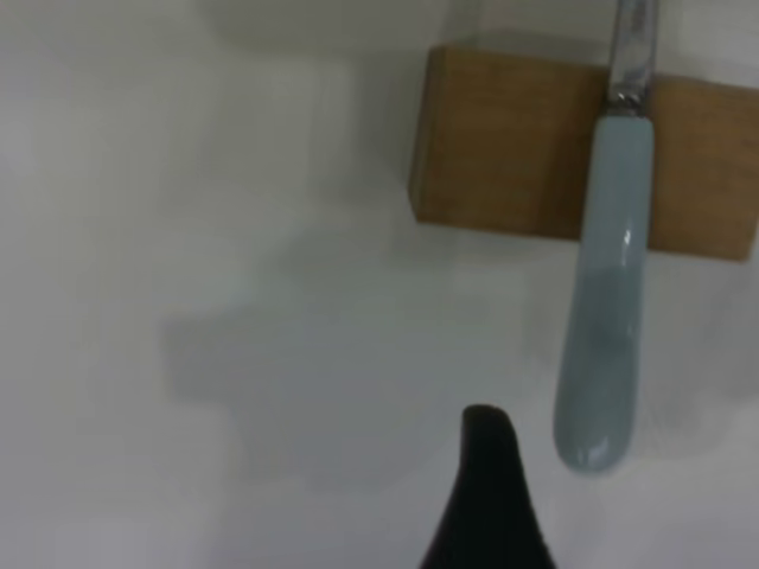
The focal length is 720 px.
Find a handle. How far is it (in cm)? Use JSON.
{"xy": [605, 439], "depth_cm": 12.4}
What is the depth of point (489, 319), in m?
0.172
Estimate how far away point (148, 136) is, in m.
0.157
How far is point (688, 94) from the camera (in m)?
0.137
